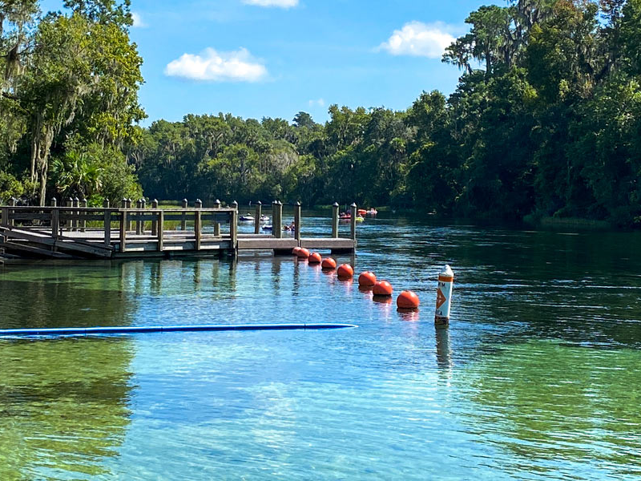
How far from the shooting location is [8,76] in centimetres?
4526

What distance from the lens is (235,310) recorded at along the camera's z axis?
859 inches

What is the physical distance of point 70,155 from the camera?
56045 millimetres

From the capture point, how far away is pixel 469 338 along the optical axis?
59.8 ft

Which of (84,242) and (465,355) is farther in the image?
(84,242)

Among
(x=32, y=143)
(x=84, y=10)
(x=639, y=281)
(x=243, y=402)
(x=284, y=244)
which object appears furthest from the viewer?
(x=84, y=10)

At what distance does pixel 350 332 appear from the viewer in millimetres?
18778

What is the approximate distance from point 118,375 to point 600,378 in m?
5.51

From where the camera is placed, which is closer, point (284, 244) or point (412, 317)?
point (412, 317)

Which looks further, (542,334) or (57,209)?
(57,209)

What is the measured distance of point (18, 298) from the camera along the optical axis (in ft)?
75.4

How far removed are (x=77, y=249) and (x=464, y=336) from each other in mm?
17877

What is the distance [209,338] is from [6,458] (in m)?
7.78

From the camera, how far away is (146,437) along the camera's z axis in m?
10.8

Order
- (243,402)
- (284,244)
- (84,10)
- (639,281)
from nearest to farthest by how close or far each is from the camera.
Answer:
(243,402), (639,281), (284,244), (84,10)

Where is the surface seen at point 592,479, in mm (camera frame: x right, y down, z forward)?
(2044, 1799, 9494)

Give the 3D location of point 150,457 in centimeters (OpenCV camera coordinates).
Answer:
(-137, 174, 1008)

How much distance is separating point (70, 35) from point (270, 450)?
1551 inches

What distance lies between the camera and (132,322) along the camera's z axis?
19.5m

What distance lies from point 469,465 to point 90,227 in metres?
43.2

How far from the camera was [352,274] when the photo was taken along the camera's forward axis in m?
30.6

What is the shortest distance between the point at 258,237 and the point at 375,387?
2632 cm

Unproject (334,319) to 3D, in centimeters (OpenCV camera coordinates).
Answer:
(23, 131, 2085)
